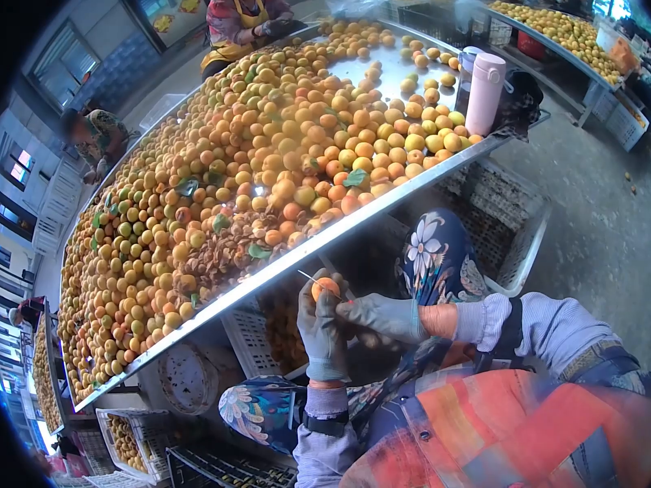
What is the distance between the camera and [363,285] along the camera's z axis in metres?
0.882

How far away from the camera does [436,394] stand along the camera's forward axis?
0.233 meters

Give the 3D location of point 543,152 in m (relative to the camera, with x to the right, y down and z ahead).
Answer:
(1.052, -0.475, 0.816)

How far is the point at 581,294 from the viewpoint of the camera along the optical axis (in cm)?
59.6

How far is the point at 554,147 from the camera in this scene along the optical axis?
80.9 cm

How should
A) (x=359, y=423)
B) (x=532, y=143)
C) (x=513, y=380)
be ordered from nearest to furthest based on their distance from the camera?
1. (x=513, y=380)
2. (x=359, y=423)
3. (x=532, y=143)

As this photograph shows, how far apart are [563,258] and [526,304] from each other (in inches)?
31.30

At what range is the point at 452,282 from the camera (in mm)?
377

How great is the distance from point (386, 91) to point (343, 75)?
0.202 meters

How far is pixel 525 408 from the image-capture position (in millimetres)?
134

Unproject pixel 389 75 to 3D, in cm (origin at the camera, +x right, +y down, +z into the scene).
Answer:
(18.7, -54.6, 64.9)

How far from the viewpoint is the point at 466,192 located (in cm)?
80.1

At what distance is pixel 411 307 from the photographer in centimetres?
29.3

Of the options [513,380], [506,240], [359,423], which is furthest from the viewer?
[506,240]

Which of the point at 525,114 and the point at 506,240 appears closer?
the point at 525,114

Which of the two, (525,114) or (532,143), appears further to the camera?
(532,143)

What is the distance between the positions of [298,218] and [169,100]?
6.087 ft

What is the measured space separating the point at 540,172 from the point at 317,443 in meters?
1.216

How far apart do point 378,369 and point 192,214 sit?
81.9 centimetres

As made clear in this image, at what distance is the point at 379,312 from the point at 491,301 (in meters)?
0.149

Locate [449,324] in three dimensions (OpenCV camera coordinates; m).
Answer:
(0.154, 0.101, 0.274)

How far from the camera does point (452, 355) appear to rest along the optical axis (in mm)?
335
